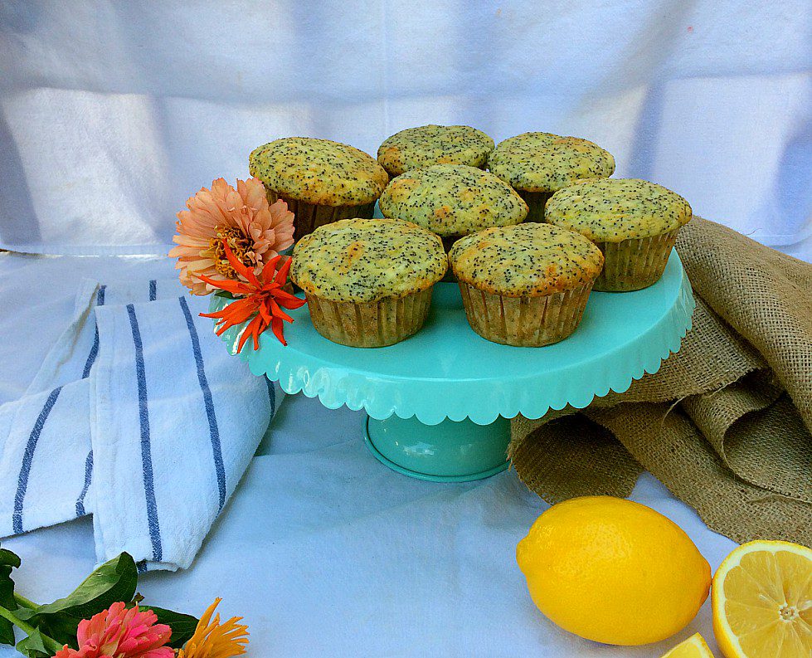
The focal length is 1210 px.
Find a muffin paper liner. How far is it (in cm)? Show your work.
Location: (525, 316)
Edge pixels: (465, 313), (581, 314)
Span in the image = √((581 - 465)² + (314 - 313)²) = 116 px
Actual span ≈ 5.5 cm
Distance = focal length × actual span / span in the image = 1210 × 5.5 / 116 = 57.4 cm
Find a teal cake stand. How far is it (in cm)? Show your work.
Location: (474, 373)
Edge pixels: (255, 373), (689, 327)
Span in the image = √((689 - 255)² + (373 - 327)²) = 436 px
Actual span ≈ 20.8 cm
Distance = focal length × actual span / span in the image = 1210 × 20.8 / 436 = 57.7 cm
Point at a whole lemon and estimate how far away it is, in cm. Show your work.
Location: (614, 571)
Edge pixels: (519, 543), (707, 596)
Span in the image = √((707 - 519)² + (596 - 543)²) = 195 px
Actual span ≈ 8.5 cm
Distance = focal length × actual span / span in the image = 1210 × 8.5 / 195 = 52.7 cm
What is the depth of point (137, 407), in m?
0.68
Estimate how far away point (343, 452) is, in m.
0.69
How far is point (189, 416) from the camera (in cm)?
67.0
